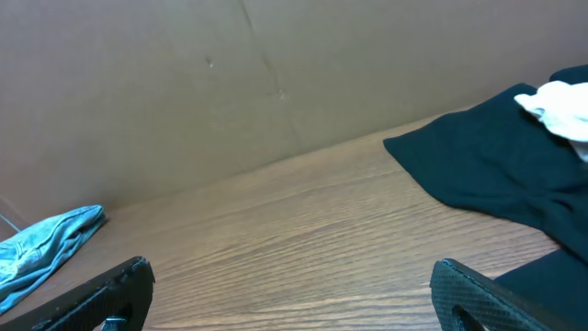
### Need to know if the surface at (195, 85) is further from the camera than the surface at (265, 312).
yes

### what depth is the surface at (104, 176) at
72.9 centimeters

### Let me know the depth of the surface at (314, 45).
54.3 centimeters

